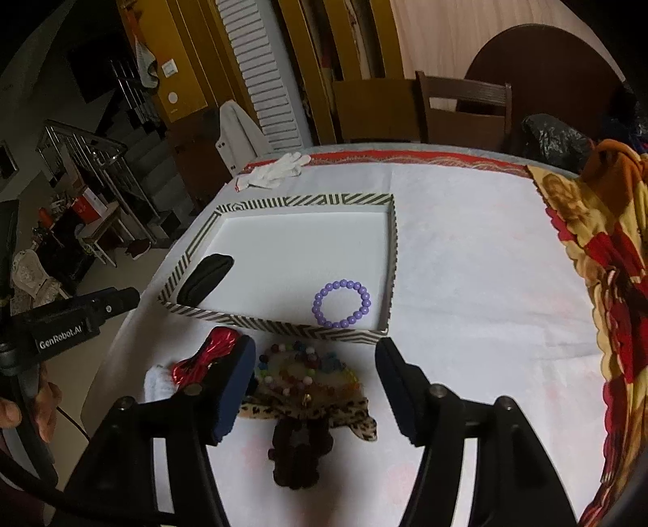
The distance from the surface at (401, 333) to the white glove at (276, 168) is 19.0 in.
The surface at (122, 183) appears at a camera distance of 67.2 in.
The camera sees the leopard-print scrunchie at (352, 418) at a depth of 6.9 in.
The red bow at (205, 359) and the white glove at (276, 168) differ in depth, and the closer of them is the red bow.
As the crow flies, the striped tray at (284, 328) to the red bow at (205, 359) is 4.0 in.
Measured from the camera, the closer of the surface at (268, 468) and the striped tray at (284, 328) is the surface at (268, 468).
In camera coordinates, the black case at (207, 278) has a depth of 13.5 in.
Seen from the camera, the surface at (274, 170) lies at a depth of 21.8 in.
